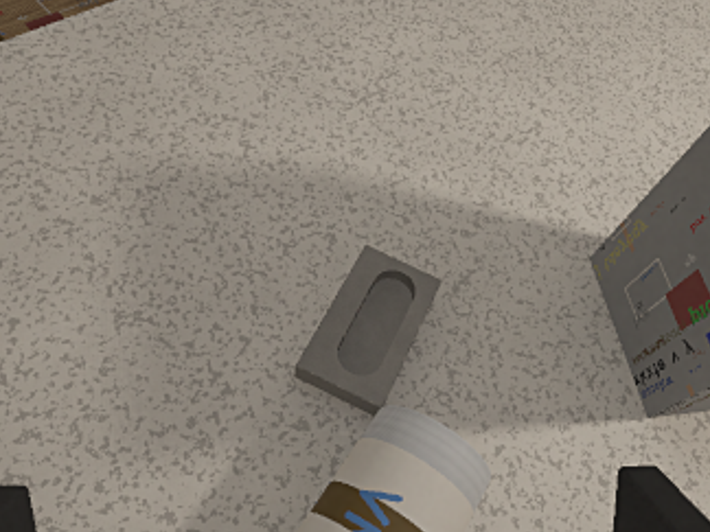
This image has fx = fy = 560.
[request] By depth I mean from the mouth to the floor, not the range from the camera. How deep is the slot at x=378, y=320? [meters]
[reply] 0.008 m.
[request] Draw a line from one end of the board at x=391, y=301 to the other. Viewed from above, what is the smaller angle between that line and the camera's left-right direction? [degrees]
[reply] 64 deg.
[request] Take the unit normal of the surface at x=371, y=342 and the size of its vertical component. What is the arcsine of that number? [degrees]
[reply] 90 deg.
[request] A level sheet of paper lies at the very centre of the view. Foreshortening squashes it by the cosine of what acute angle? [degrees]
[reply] 33 deg.
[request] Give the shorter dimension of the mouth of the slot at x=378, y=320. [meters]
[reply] 0.020 m.
